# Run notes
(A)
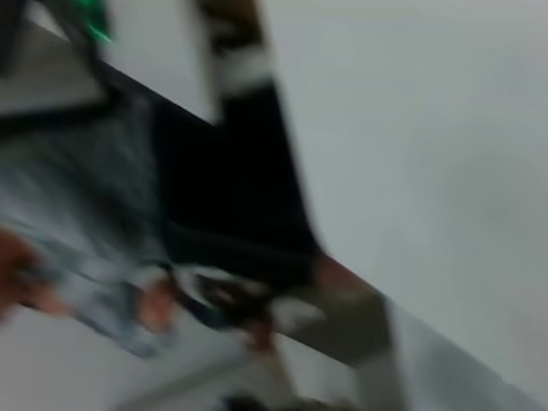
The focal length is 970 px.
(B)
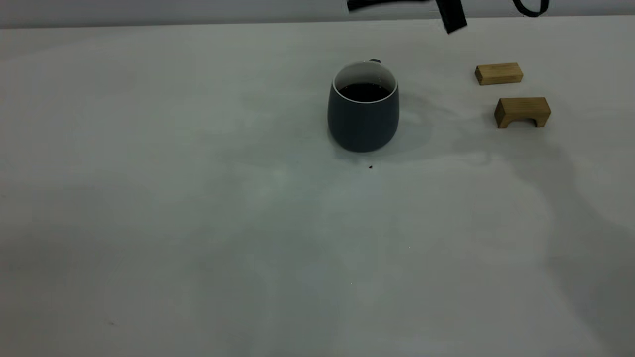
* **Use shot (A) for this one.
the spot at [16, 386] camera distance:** 2.79 meters.
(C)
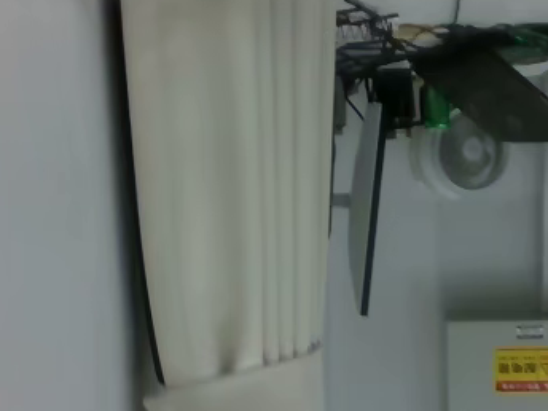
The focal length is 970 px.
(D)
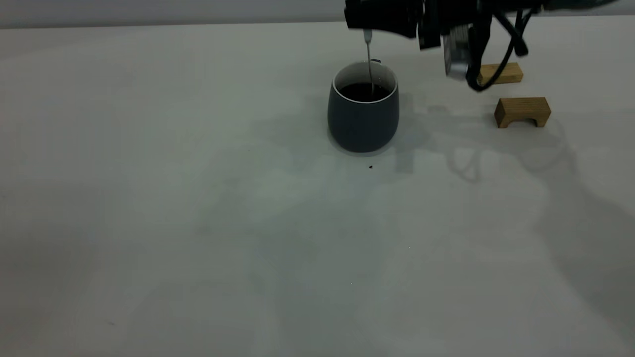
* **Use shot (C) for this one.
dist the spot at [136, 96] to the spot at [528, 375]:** 2.96 meters.
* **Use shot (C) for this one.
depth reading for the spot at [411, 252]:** 3.56 meters.
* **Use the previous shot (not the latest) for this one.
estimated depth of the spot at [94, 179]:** 0.82 meters.
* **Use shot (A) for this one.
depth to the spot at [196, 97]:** 1.24 meters.
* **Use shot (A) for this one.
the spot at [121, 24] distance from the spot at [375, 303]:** 0.77 meters.
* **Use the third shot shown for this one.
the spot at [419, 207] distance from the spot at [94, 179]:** 2.79 meters.
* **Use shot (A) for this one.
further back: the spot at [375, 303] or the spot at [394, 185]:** The spot at [375, 303].
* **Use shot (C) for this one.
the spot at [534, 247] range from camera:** 3.51 meters.
